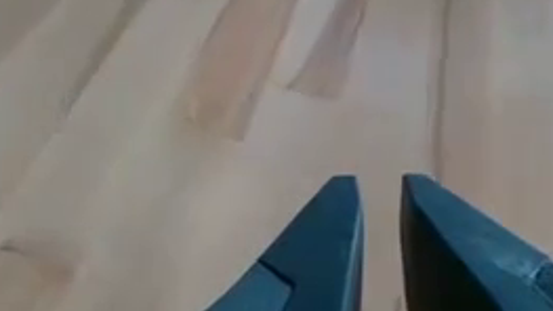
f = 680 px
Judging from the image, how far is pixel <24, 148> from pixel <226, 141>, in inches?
3.6 in
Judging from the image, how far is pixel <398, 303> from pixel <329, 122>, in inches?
4.3 in
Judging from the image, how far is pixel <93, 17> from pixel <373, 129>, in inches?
6.8 in
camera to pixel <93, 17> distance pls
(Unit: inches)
15.5 in
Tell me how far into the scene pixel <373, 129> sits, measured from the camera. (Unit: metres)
0.366 m
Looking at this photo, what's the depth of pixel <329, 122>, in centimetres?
36.3 cm
